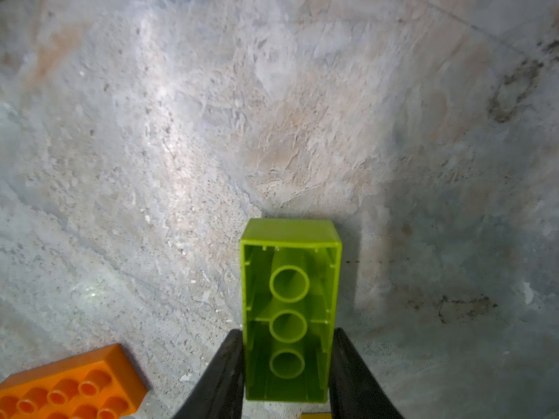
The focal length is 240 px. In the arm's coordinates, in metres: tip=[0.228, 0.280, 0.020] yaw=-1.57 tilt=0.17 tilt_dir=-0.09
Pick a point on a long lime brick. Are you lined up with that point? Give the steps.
Long lime brick: at (289, 289)
Spot straight below the gripper: (282, 341)
Error right in the picture ≈ 0.002 m
Error up in the picture ≈ 0.024 m
Picture right, in the arm's axes = (cos(yaw), sin(yaw)) = (cos(-1.57), sin(-1.57)) = (0.001, -1.000)
Picture up, in the arm's axes = (-sin(yaw), cos(yaw)) = (1.000, 0.001)
Move = error right × picture right + error up × picture up = 0.002 × (0.001, -1.000) + 0.024 × (1.000, 0.001) = (0.024, -0.002) m
Target = tip + move = (0.228, 0.280) + (0.024, -0.002) = (0.252, 0.278) m
Distance to move = √(0.024² + (-0.002)²) = 0.024 m
Lined up (within 0.02 m)? 0.024 ≥ 0.02, so no
